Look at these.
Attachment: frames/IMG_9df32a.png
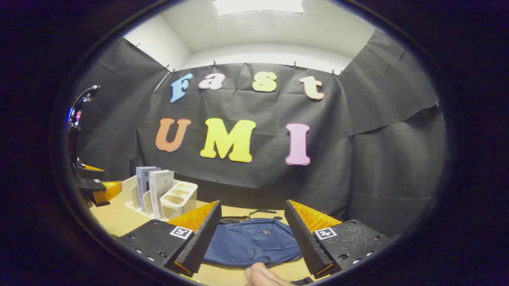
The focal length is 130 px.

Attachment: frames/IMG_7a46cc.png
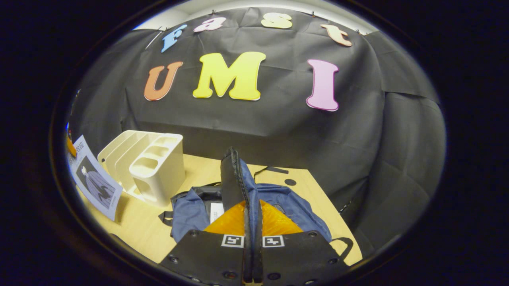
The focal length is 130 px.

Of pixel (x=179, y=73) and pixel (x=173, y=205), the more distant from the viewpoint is pixel (x=179, y=73).
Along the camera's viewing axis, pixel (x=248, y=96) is 54.9 cm out.
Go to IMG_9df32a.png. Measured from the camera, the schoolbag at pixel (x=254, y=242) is 36.9 cm away.
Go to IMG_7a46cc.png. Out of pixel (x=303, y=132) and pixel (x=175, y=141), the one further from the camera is pixel (x=303, y=132).
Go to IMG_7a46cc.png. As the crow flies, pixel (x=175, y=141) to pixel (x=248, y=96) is 38.4 cm.
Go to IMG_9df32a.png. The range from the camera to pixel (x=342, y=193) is 68.8 cm.
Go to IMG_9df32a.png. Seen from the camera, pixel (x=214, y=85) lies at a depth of 90.0 cm.
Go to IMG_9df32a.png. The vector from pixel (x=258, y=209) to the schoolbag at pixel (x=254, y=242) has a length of 41.5 cm.
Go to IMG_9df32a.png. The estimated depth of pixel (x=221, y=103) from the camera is 87.3 cm.
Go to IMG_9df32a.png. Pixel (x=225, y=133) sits 84.1 cm from the camera.
